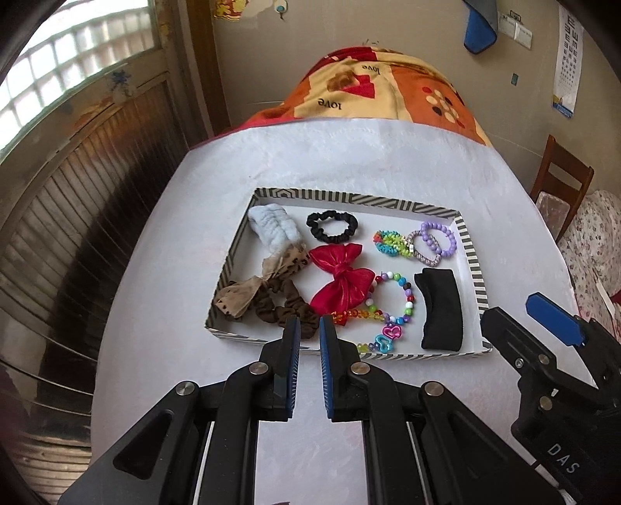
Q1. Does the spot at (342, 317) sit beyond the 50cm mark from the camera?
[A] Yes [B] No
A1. [B] No

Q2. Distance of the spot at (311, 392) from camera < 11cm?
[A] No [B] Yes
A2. [A] No

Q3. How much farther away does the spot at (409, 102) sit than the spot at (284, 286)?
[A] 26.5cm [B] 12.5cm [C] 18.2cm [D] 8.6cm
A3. [C] 18.2cm

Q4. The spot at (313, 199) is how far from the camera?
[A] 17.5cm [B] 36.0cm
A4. [B] 36.0cm

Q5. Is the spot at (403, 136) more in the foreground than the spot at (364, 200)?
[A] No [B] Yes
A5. [A] No

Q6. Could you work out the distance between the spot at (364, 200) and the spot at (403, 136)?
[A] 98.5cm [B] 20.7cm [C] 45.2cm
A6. [B] 20.7cm

